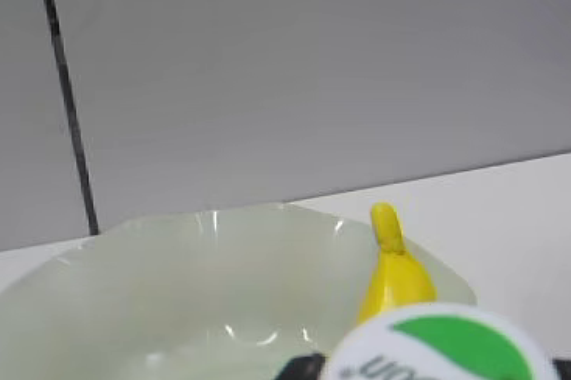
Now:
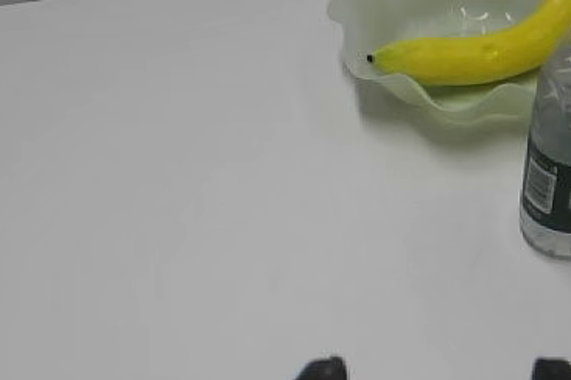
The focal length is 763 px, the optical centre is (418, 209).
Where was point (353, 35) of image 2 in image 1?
out of view
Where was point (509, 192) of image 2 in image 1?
out of view
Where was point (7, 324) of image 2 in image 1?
out of view
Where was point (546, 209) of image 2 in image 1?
out of view
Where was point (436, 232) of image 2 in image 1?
out of view
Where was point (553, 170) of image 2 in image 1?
out of view
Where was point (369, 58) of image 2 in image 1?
out of view
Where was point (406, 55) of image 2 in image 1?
out of view
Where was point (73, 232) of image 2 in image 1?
out of view
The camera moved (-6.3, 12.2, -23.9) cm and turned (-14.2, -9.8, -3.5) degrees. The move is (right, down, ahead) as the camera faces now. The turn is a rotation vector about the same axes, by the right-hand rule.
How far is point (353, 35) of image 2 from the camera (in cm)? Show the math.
Match in image 1: out of view, so can't triangulate
Depth ≈ 55.3 cm
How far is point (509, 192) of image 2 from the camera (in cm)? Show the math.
Match in image 1: out of view, so can't triangulate
Depth ≈ 49.7 cm
